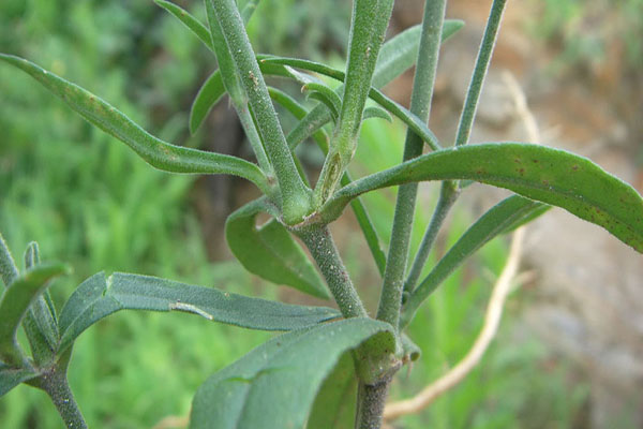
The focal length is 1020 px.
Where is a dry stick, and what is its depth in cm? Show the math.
Location: (493, 300)
Edge pixels: (413, 413), (525, 98)
Size in the image = sqrt((525 - 413)^2 + (413 - 98)^2) = 334 px
Real size: about 9.9 cm
Depth = focal length * real size / size in the image = 1020 * 9.9 / 334 = 30.2 cm
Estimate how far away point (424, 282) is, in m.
0.196
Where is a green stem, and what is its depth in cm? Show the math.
Location: (432, 232)
Edge pixels: (405, 293), (453, 182)
Size in the image = sqrt((453 - 405)^2 + (293 - 182)^2) = 121 px
Real size: about 2.3 cm
Depth = focal length * real size / size in the image = 1020 * 2.3 / 121 = 19.4 cm
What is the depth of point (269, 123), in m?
0.168
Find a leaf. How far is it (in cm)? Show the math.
Location: (178, 298)
Edge pixels: (69, 300), (337, 313)
Size in the image = sqrt((337 - 69)^2 + (313 - 300)^2) = 268 px
Real size: about 4.7 cm
Depth = focal length * real size / size in the image = 1020 * 4.7 / 268 = 17.9 cm
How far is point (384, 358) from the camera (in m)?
0.183
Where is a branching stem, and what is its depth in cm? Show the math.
Location: (333, 270)
Edge pixels: (311, 227), (358, 316)
Size in the image = sqrt((358 - 311)^2 + (316 - 227)^2) = 101 px
Real size: about 1.7 cm
Depth = focal length * real size / size in the image = 1020 * 1.7 / 101 = 17.2 cm
